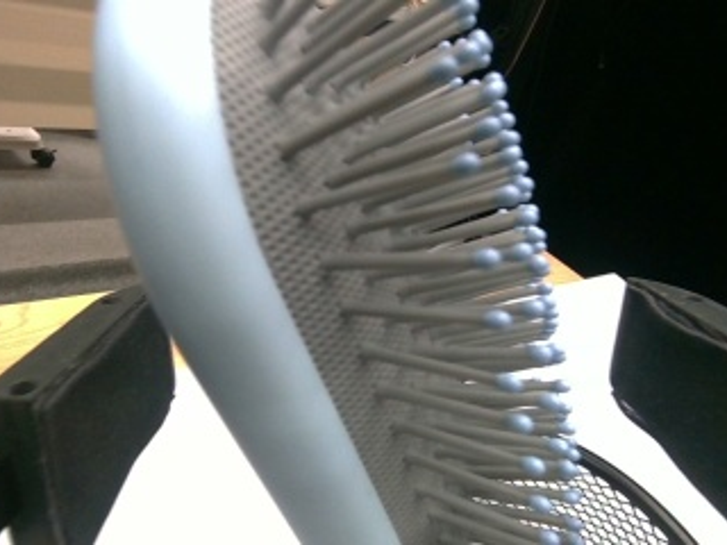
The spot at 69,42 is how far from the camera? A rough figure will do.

100 cm.

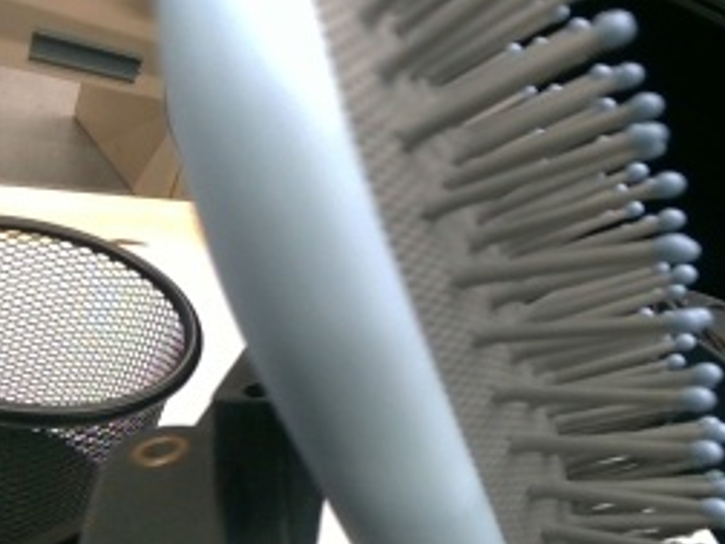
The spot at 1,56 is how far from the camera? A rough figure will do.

131 cm.

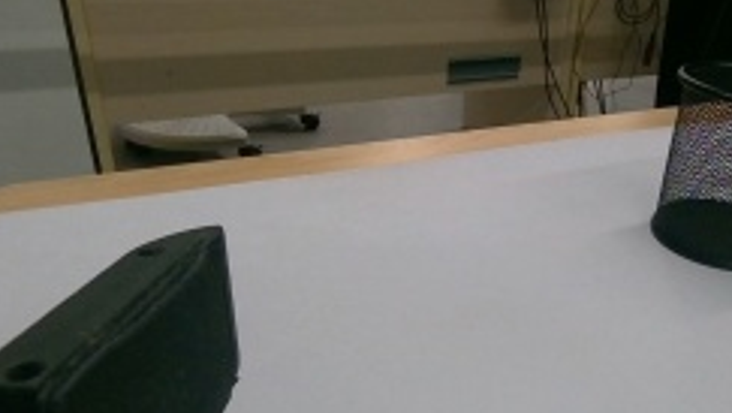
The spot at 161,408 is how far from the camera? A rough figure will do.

8 cm.

